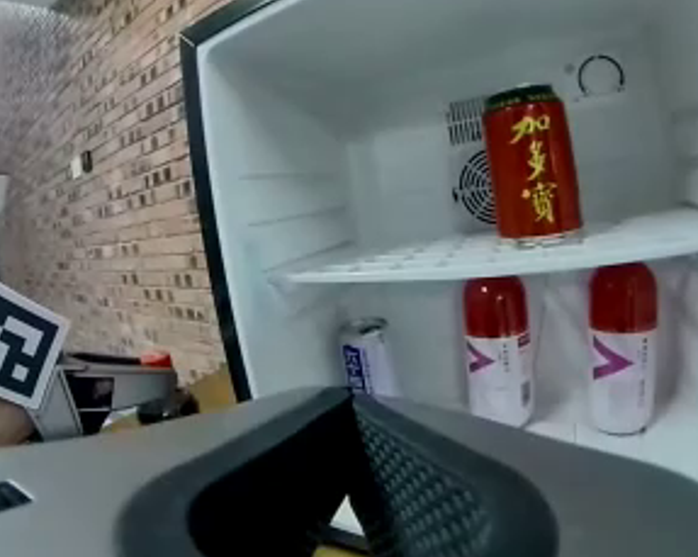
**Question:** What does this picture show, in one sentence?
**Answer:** A gripper reaches toward an open refrigerator holding a few cans and bottles of drink.

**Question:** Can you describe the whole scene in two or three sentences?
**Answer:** An open white refrigerator has a red can with yellow Chinese characters on its shelf, with a light-colored can and two red-topped bottles with white labels below. A gripper with dark, textured fingers is in the foreground. To the left are a brick-patterned surface and a black-and-white square marker.

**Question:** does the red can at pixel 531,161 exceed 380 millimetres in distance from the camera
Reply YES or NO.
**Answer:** NO

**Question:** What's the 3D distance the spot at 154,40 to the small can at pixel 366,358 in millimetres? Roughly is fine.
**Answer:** approx. 1282 millimetres

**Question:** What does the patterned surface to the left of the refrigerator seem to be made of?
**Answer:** Brick or brick-like tiles

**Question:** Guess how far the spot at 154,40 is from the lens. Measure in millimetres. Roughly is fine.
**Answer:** approx. 1002 millimetres

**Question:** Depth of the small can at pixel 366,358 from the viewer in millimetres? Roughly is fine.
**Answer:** approx. 350 millimetres

